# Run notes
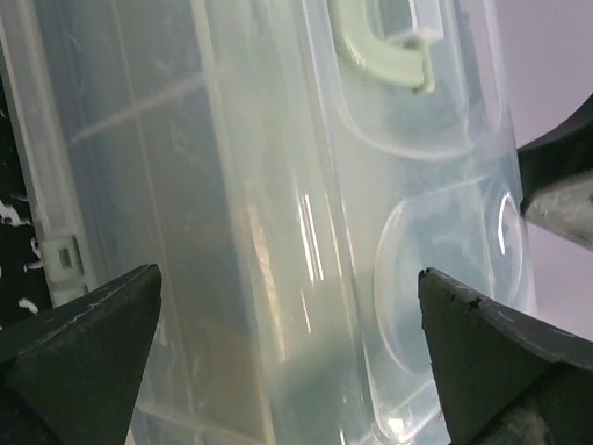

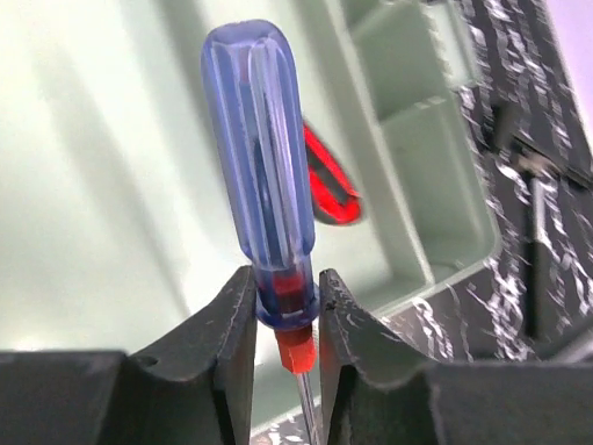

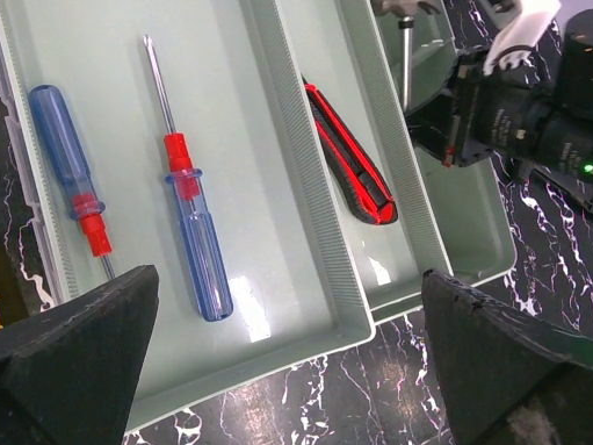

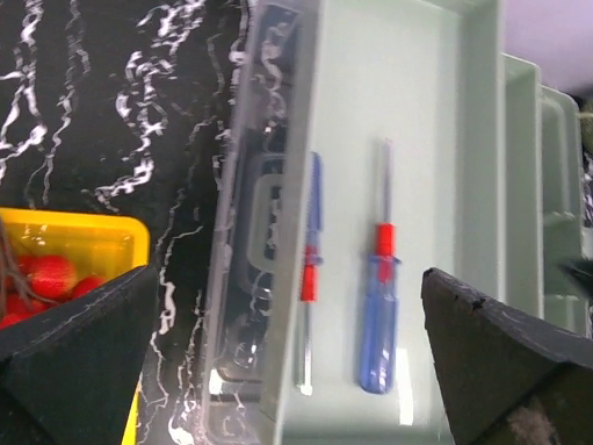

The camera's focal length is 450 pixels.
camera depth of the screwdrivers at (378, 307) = 322 mm
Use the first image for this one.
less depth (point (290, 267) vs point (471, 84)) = Point (290, 267)
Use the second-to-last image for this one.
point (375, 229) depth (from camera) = 417 mm
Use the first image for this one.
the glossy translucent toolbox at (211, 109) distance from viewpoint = 129 mm
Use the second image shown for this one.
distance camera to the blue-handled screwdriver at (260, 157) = 102 mm
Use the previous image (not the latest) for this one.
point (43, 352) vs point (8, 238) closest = Point (43, 352)
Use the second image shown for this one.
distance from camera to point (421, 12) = 425 mm
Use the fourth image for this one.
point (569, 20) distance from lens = 581 mm
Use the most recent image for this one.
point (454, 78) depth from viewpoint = 404 mm
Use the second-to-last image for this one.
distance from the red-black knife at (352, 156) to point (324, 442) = 324 mm
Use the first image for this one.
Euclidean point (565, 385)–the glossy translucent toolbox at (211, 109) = 105 mm
